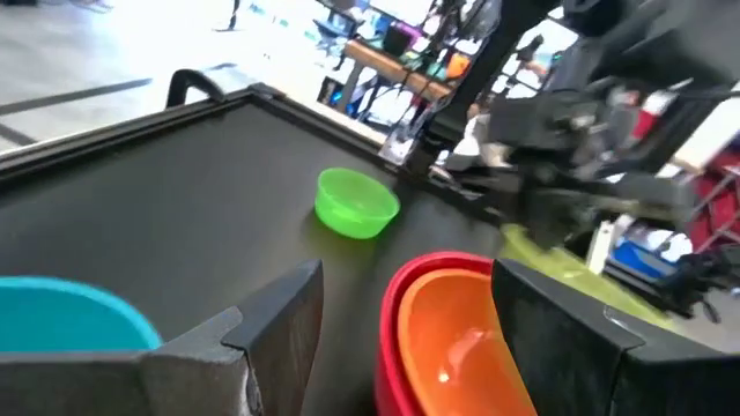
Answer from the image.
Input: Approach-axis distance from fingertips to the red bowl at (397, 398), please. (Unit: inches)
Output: 2.5 inches
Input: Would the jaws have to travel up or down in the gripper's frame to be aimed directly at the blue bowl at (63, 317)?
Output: Down
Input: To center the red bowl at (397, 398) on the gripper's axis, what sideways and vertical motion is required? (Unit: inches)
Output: Right 0.1 inches, down 4.5 inches
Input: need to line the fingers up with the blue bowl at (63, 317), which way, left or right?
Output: Left
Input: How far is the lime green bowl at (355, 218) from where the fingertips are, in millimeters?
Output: 383 millimeters
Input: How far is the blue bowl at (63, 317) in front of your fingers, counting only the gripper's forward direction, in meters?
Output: 0.097 meters
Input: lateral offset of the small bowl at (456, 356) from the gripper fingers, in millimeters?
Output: Right 67 millimeters
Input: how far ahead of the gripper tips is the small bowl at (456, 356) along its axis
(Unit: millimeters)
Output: 186 millimeters
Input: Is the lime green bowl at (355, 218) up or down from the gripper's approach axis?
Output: Down
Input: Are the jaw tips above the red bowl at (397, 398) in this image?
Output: Yes
